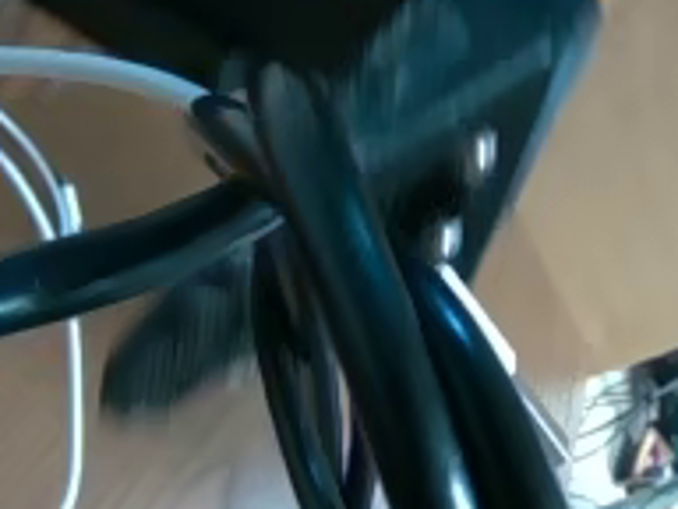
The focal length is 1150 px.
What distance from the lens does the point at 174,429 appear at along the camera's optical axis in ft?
1.707

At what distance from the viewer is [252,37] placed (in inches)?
8.04

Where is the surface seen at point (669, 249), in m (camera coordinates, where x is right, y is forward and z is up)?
(0.302, 1.017, 0.005)

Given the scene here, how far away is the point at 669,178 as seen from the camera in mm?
988

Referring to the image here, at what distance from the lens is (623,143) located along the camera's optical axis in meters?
0.986

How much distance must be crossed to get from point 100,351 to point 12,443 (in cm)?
6.9

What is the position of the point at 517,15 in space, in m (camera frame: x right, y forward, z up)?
(0.027, 0.169, 0.036)

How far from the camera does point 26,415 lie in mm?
452

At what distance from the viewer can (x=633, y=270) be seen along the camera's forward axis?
1.035 metres

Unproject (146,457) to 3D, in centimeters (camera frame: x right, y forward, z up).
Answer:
(-7.8, 49.8, -8.5)

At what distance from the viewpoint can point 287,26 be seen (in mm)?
198

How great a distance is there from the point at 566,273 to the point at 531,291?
78mm

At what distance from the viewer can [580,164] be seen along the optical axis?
3.301ft

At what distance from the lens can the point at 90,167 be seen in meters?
0.537
